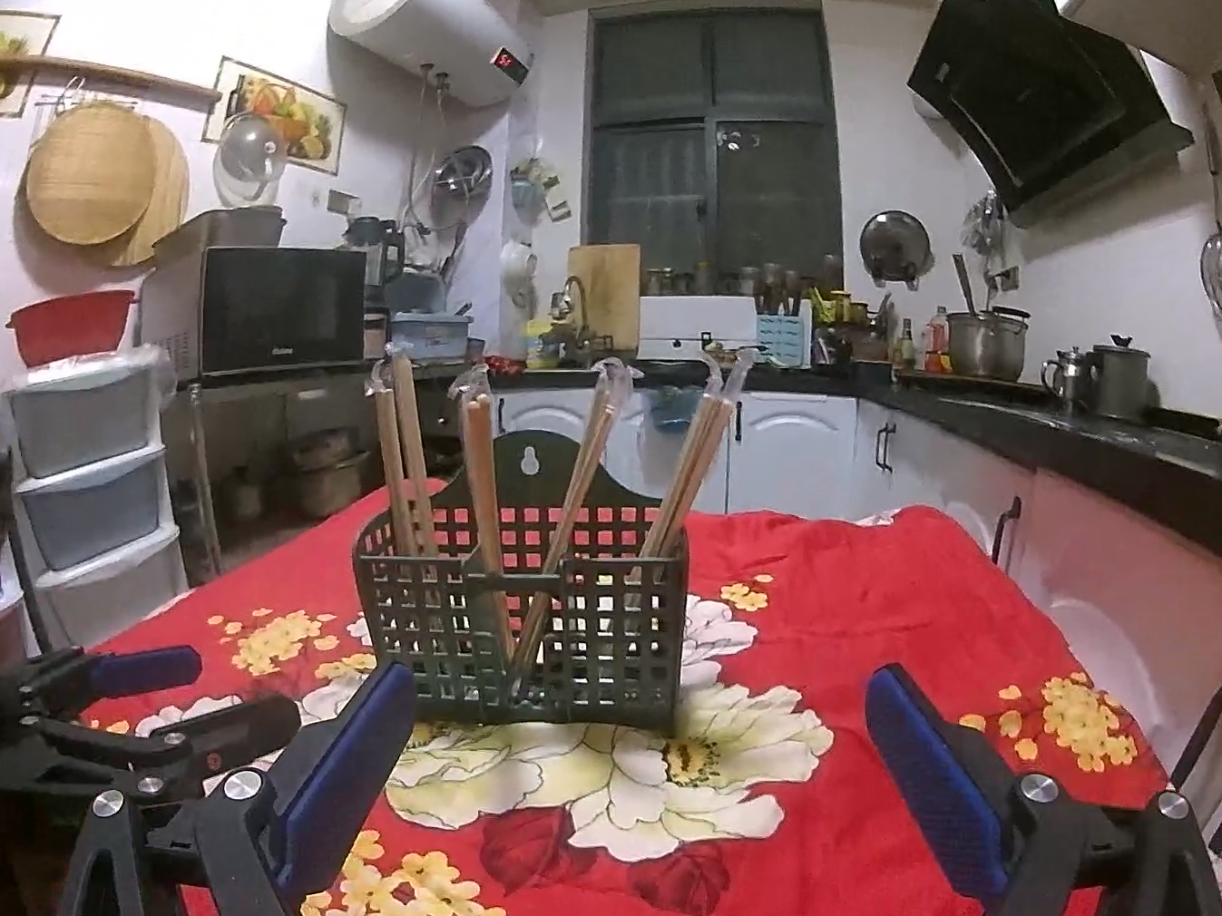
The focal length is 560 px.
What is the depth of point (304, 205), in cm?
130.8
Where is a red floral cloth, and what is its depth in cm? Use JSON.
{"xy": [728, 911], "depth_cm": 17.7}
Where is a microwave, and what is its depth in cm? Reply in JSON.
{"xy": [229, 310], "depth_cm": 81.8}
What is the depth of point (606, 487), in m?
0.337
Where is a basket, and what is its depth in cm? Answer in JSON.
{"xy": [608, 662], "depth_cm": 28.9}
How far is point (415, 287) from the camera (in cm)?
166.9
